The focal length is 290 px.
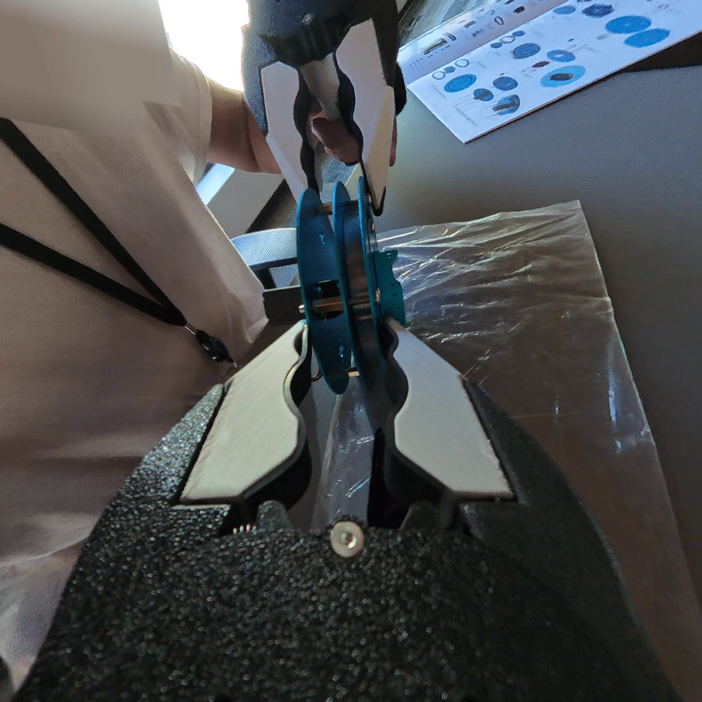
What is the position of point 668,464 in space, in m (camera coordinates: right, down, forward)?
(0.154, 0.055, 0.142)

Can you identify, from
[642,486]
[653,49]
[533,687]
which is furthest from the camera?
[653,49]

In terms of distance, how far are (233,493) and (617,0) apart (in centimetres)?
63.7

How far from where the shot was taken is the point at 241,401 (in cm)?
8.6

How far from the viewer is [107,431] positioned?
0.24m

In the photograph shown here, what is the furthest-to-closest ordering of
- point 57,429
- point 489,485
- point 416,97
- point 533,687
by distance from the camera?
point 416,97 > point 57,429 > point 489,485 > point 533,687

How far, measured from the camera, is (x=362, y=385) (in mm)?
217

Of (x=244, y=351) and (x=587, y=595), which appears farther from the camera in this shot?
(x=244, y=351)

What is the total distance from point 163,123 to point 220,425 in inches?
13.77

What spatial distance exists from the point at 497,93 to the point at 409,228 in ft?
0.74

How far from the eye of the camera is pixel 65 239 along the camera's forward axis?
0.660ft

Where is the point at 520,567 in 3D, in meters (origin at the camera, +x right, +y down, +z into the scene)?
(0.028, 0.036, 0.048)

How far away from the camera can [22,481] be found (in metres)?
0.21

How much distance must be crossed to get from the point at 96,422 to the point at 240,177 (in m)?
1.86

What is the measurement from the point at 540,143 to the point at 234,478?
379mm

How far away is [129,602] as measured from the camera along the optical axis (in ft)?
0.15

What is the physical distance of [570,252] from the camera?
0.21 meters

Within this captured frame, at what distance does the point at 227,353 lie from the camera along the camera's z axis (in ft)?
1.03

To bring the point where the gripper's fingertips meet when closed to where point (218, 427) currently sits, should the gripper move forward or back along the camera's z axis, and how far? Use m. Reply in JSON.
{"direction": "back", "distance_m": 0.075}

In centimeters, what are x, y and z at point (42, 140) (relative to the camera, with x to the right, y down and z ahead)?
(-20.3, -13.8, 19.3)

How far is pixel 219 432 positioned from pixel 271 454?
1.7cm

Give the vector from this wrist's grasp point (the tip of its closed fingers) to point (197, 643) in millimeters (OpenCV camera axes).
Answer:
(-20, 55, -112)

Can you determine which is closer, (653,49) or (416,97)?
(653,49)

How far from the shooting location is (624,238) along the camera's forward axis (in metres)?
0.21

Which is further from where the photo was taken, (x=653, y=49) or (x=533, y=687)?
(x=653, y=49)

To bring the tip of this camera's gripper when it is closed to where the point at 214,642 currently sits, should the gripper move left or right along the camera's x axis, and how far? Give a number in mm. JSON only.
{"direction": "left", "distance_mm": 18}

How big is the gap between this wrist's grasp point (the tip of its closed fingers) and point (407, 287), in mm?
115
